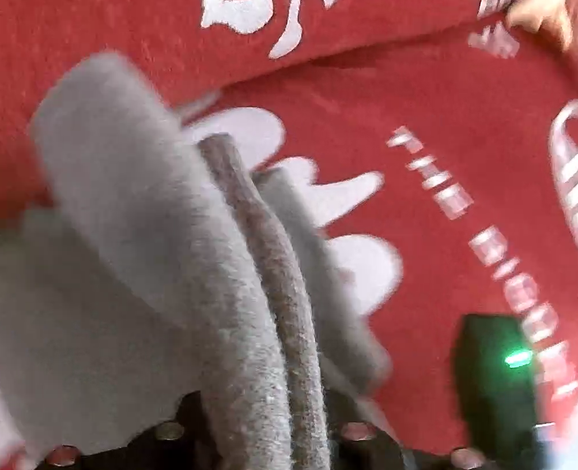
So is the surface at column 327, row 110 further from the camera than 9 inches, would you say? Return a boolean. True
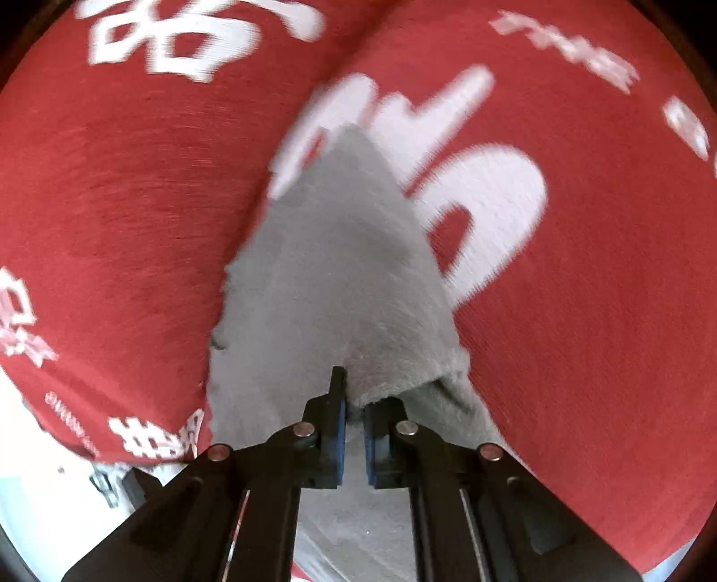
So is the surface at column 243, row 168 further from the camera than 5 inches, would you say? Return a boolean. True
